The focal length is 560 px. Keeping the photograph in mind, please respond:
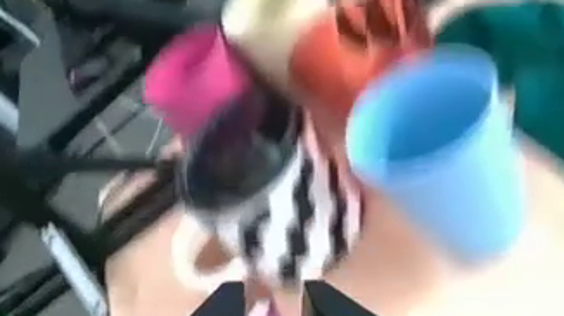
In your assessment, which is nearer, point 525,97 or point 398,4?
point 398,4

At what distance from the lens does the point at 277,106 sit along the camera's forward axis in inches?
14.56

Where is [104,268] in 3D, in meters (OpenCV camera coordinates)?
(-0.271, 0.168, 0.821)

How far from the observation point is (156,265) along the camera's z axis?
75.6 centimetres

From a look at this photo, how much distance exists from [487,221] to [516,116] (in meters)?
0.27

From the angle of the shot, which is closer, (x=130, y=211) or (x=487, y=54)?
(x=487, y=54)

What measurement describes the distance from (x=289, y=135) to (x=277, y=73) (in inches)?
2.61

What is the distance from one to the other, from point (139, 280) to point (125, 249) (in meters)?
0.08

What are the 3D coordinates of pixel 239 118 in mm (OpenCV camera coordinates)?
(-30, -27, 386)

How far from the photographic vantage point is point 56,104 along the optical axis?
1.21 meters

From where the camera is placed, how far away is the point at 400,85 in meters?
0.32

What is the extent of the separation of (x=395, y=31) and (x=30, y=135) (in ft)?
3.43

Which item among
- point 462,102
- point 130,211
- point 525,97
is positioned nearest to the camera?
point 462,102

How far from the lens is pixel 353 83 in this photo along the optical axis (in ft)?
1.15

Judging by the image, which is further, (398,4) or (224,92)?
(224,92)

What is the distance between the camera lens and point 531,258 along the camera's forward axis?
48.3 cm

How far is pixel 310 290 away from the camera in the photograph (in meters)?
0.10

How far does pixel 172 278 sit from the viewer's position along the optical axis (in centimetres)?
71.8

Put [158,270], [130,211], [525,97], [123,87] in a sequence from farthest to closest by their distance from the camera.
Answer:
[123,87] > [130,211] > [158,270] > [525,97]

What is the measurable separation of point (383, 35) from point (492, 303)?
0.26 m

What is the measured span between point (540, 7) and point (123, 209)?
2.026 ft

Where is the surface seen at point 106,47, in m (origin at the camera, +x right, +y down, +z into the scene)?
(-0.377, -0.235, 1.186)

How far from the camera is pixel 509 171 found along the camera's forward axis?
1.015 ft
